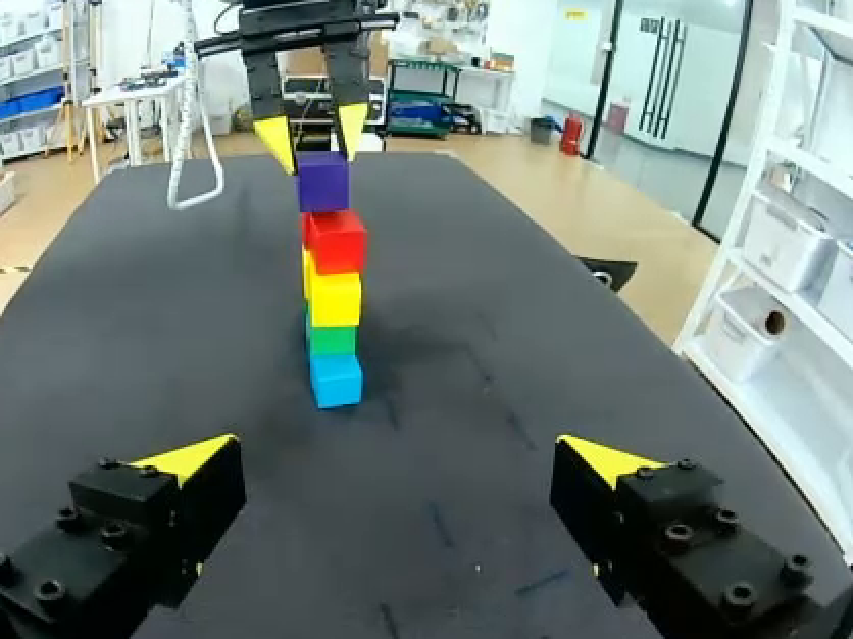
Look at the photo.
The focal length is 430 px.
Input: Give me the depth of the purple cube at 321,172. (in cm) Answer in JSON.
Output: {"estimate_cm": 24.5}
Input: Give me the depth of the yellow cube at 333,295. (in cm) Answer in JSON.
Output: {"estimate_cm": 25.8}
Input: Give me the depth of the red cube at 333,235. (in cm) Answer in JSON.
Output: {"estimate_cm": 25.3}
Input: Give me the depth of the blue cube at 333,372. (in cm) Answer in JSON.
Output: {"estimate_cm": 27.7}
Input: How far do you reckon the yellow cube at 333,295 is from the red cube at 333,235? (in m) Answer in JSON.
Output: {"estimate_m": 0.036}
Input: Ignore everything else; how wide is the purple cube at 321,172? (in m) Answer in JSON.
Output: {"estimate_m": 0.030}
